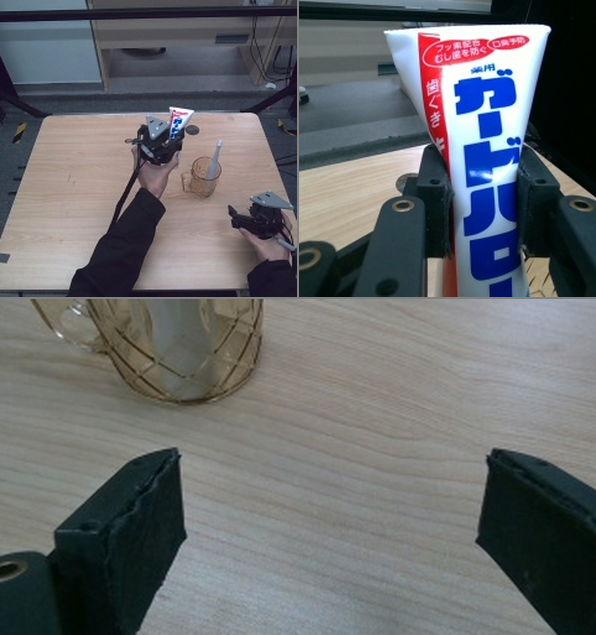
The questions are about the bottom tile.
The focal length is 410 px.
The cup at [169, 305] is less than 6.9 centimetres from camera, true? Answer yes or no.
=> No.
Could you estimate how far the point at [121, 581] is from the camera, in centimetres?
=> ~6.9 centimetres.
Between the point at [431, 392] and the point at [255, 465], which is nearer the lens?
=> The point at [255, 465].
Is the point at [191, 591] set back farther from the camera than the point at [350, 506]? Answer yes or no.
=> No.
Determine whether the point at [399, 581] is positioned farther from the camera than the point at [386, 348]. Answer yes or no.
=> No.
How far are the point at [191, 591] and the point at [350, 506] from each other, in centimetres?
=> ~6.5 centimetres.
